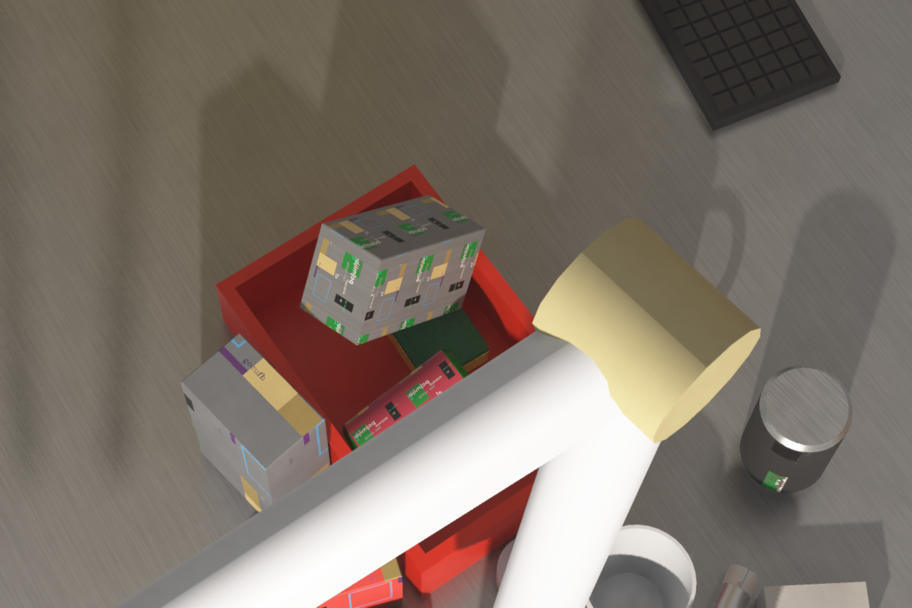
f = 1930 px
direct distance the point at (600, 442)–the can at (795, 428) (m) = 0.66
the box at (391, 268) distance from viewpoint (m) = 1.50
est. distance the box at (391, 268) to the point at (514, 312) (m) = 0.14
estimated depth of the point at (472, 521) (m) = 1.59
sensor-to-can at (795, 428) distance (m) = 1.52
